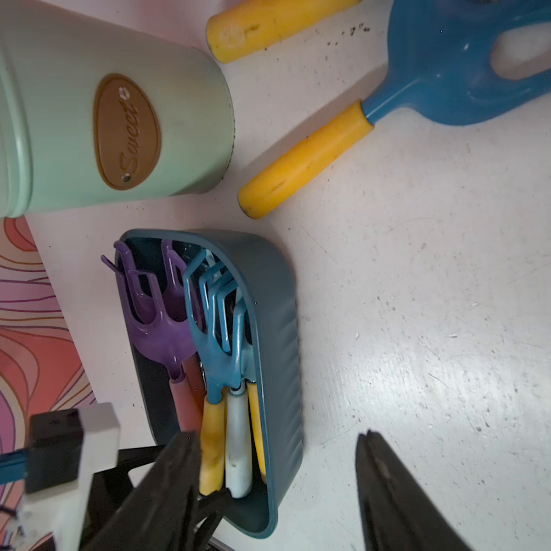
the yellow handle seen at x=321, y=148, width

about 2.1 centimetres

